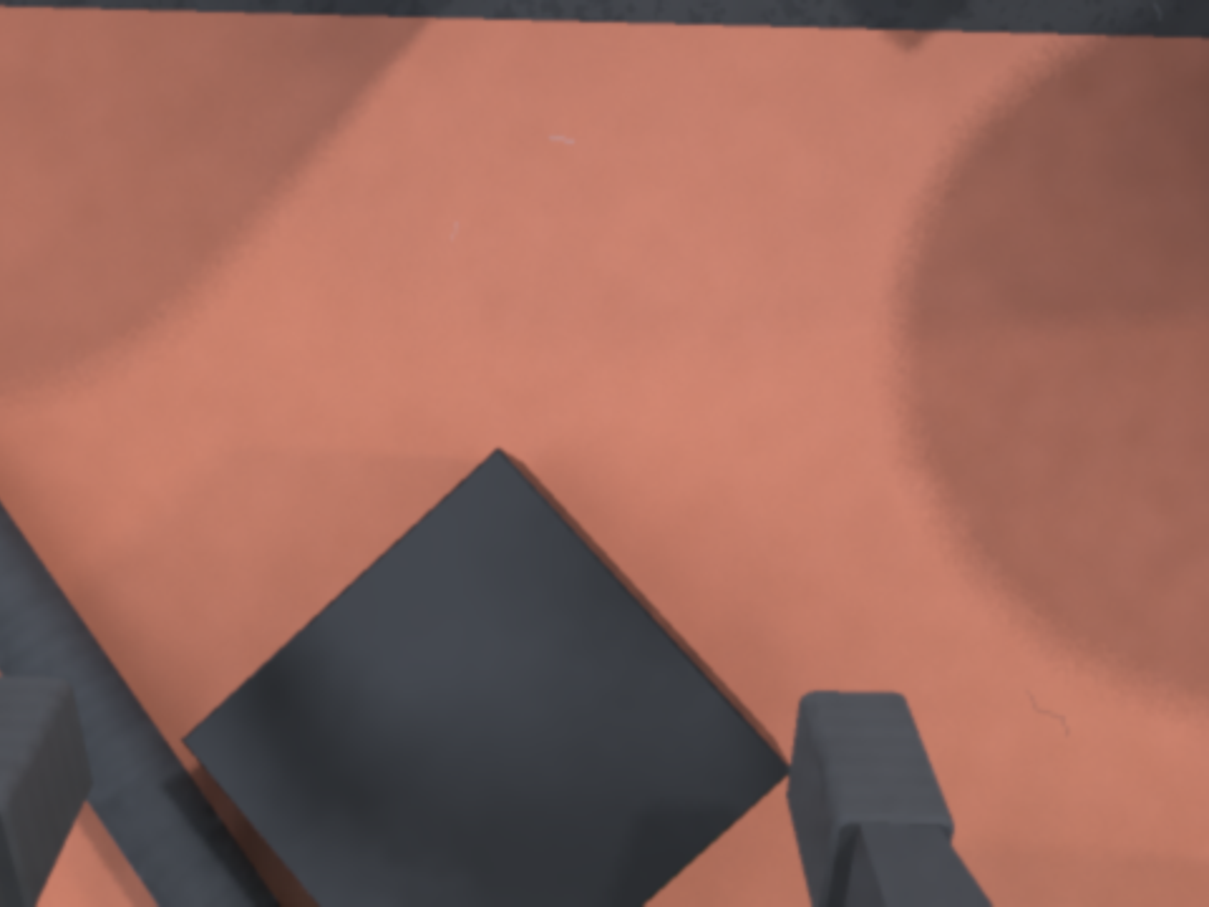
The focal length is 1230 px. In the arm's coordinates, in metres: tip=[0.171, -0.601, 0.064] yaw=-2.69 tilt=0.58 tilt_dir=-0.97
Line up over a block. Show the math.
Block: at (487, 724)
Spot straight below the gripper: (482, 702)
Gap right in the image ≈ 0.001 m
Gap up in the image ≈ -0.003 m
Image right, in the arm's axes = (cos(yaw), sin(yaw)) = (cos(-2.69), sin(-2.69)) = (-0.900, -0.436)
Image up, in the arm's axes = (-sin(yaw), cos(yaw)) = (0.436, -0.900)
Move = gap right × image right + gap up × image up = 0.001 × (-0.900, -0.436) + (-0.003) × (0.436, -0.900) = (-0.002, 0.002) m
Goal = tip + move = (0.171, -0.601) + (-0.002, 0.002) = (0.169, -0.599) m
Distance to move = √((-0.002)² + 0.002²) = 0.003 m
Lined up before moving (within 0.02 m)? 0.003 < 0.02, so yes
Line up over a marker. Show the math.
Marker: at (39, 636)
Spot straight below the gripper: (482, 702)
Gap right in the image ≈ -0.063 m
Gap up in the image ≈ 0.005 m
Image right, in the arm's axes = (cos(yaw), sin(yaw)) = (cos(-2.69), sin(-2.69)) = (-0.900, -0.436)
Image up, in the arm's axes = (-sin(yaw), cos(yaw)) = (0.436, -0.900)
Move = gap right × image right + gap up × image up = -0.063 × (-0.900, -0.436) + 0.005 × (0.436, -0.900) = (0.059, 0.023) m
Goal = tip + move = (0.171, -0.601) + (0.059, 0.023) = (0.230, -0.578) m
Distance to move = √(0.059² + 0.023²) = 0.063 m
Lined up before moving (within 0.02 m)? 0.063 ≥ 0.02, so no
